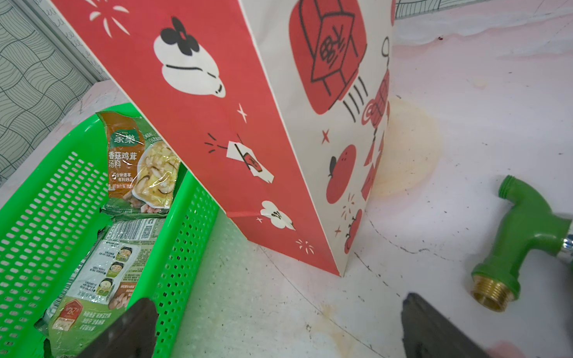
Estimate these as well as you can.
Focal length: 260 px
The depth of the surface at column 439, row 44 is 15.0 in.
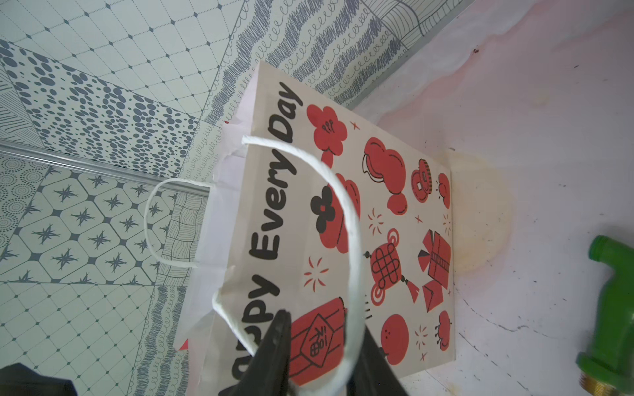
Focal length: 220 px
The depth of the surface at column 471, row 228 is 10.2 in.
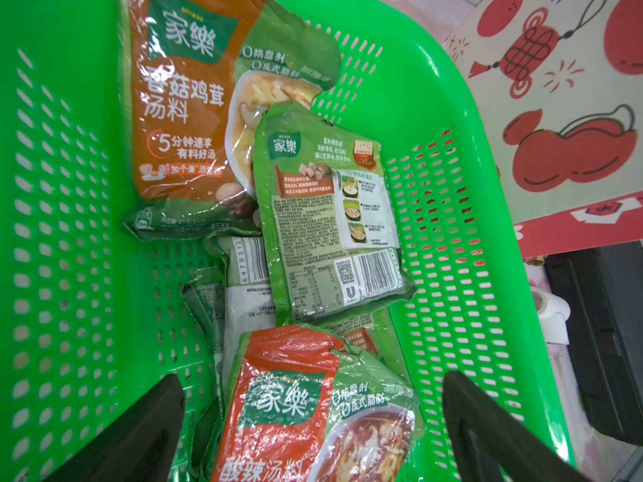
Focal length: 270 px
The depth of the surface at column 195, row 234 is 6.4 in.
